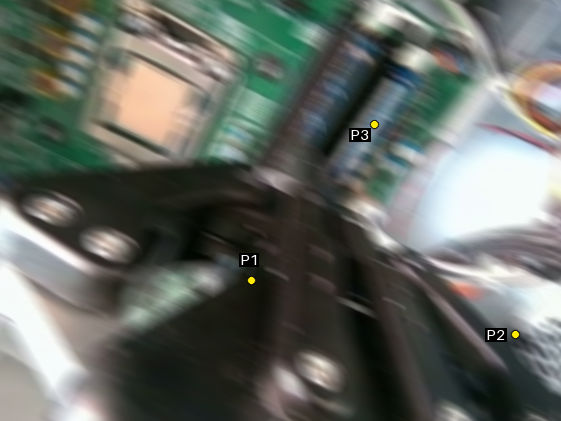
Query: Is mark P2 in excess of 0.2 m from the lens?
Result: Yes
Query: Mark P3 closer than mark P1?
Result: No
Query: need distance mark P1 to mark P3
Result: Approximately 0.104 m
